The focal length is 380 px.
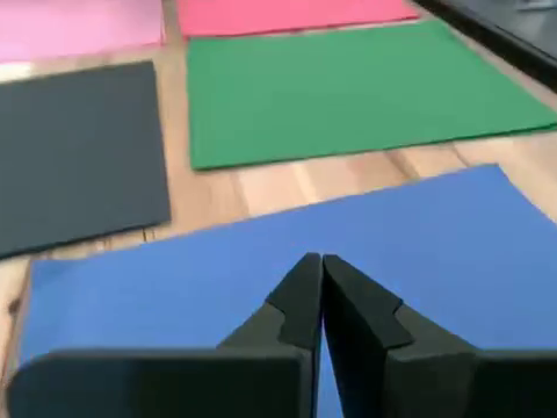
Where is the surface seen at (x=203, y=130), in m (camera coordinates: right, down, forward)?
(-0.061, -0.064, 0.311)

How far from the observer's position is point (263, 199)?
0.823 feet

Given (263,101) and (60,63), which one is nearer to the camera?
(263,101)

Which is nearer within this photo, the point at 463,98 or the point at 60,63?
the point at 463,98

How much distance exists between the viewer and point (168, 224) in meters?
0.237

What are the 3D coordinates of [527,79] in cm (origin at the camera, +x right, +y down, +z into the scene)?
(25.0, -13.0, 36.7)

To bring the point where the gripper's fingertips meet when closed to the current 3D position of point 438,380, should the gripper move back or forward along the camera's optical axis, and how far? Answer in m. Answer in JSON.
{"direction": "back", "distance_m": 0.067}

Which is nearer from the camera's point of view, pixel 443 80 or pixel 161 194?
pixel 161 194

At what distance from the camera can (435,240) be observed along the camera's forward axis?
21.9 centimetres

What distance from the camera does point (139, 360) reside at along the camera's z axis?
0.111ft

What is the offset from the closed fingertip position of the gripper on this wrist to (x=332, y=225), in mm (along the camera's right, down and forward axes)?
(19, -9, 122)

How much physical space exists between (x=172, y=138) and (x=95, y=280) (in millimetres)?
136

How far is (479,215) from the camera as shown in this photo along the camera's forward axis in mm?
232

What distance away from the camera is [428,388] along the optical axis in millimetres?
44

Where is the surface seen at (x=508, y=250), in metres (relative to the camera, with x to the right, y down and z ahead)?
(0.133, 0.024, 0.212)

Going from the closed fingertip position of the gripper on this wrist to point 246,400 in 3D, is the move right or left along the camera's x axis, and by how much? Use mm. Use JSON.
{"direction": "left", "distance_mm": 17}

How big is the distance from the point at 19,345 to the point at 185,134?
0.185 metres

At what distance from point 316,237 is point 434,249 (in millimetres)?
69

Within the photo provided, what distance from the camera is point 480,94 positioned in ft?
1.125

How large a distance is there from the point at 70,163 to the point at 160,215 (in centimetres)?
9.9

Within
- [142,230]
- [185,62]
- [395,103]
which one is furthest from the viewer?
[185,62]

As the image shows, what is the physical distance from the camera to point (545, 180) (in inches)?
10.07

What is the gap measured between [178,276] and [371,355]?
16.2 centimetres

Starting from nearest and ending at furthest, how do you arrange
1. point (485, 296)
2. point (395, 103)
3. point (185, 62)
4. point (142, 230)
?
point (485, 296) → point (142, 230) → point (395, 103) → point (185, 62)

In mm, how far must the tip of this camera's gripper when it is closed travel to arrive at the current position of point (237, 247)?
119

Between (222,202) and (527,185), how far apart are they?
0.210m

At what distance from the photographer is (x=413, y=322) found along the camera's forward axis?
0.065 meters
